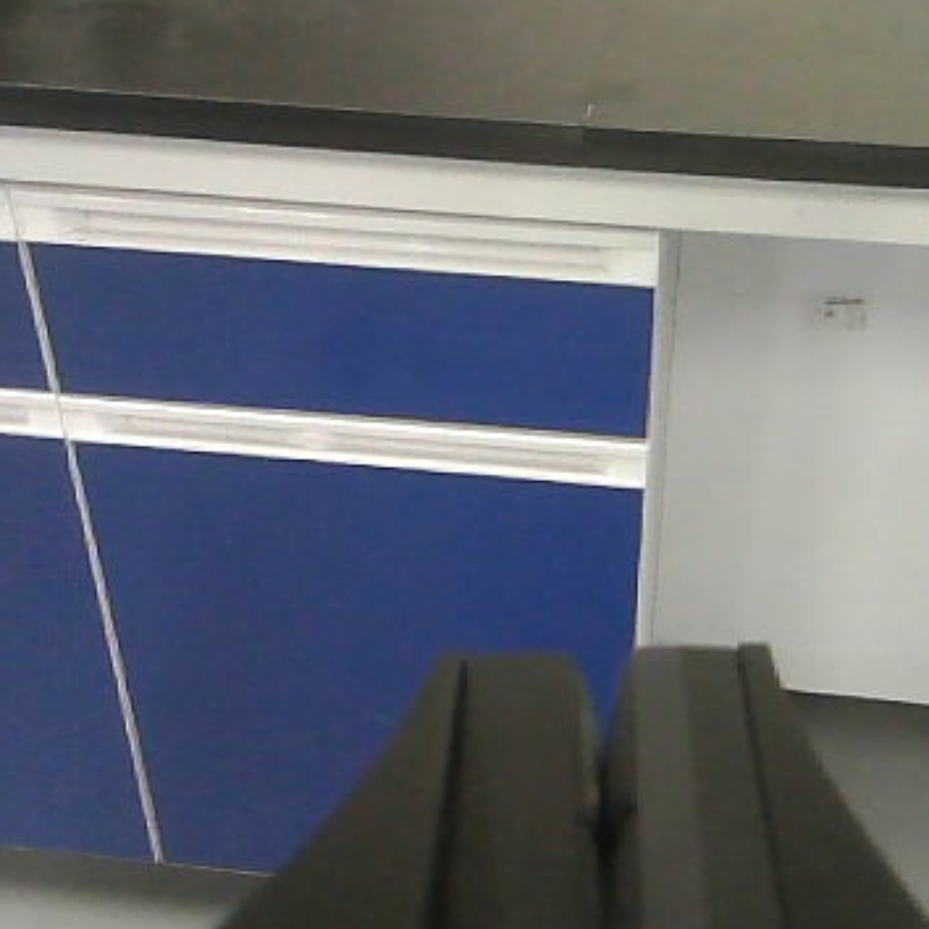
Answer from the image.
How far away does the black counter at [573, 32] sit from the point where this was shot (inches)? Approx. 33.5 inches
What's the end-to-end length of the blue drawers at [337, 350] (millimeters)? Approx. 383 millimeters
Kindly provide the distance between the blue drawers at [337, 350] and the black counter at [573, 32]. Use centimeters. Approx. 25.9 centimeters
